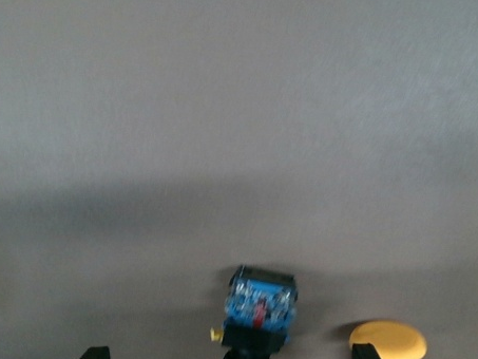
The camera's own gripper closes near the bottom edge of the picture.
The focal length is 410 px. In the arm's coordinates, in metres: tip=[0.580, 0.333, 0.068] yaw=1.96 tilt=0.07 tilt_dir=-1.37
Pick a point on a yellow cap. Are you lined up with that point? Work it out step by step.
Yellow cap: pixel (400, 344)
Where the gripper would land: (242, 312)
Gap right in the image ≈ 0.082 m
Gap up in the image ≈ -0.021 m
Image right, in the arm's axes = (cos(yaw), sin(yaw)) = (cos(1.96), sin(1.96)) = (-0.379, 0.925)
Image up, in the arm's axes = (-sin(yaw), cos(yaw)) = (-0.925, -0.379)
Move = gap right · image right + gap up · image up = 0.082 · (-0.379, 0.925) + (-0.021) · (-0.925, -0.379) = (-0.012, 0.084) m
New position = tip + move = (0.580, 0.333) + (-0.012, 0.084) = (0.568, 0.417) m
Length of the move = √((-0.012)² + 0.084²) = 0.085 m
Lined up (within 0.02 m)? 0.085 ≥ 0.02, so no
